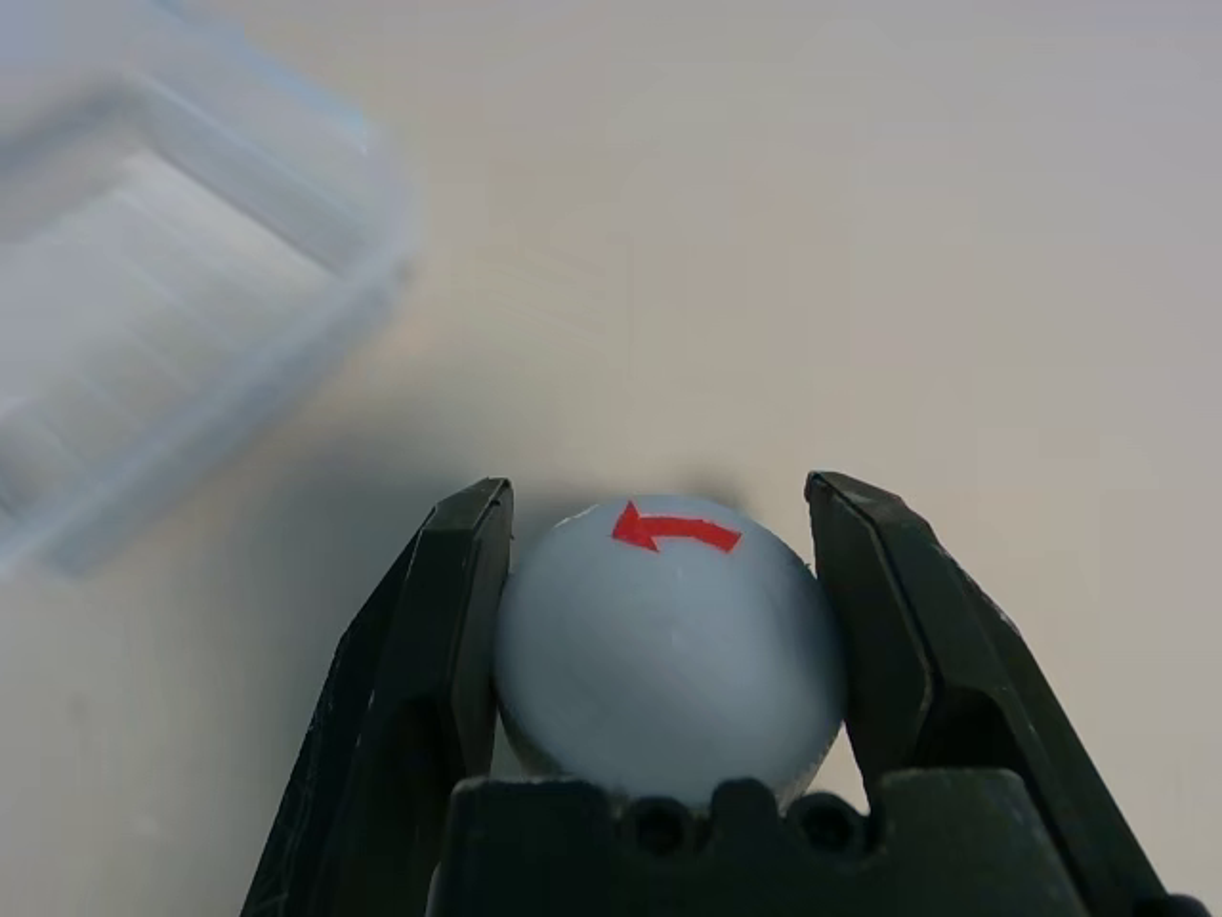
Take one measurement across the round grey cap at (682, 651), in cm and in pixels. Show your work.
Physical size ≈ 4.8 cm
Endpoints: (497, 651), (837, 651)
Apparent size = 837 - 497 = 340 px
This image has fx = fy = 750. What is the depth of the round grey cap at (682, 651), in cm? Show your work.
Depth = focal length · physical size / apparent size = 750 · 4.8 / 340 = 10.6 cm
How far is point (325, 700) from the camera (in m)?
0.079
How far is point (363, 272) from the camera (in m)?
0.184
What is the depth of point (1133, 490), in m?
0.156
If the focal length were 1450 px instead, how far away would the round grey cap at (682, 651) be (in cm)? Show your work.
Depth = focal length · physical size / apparent size = 1450 · 4.8 / 340 = 20.5 cm
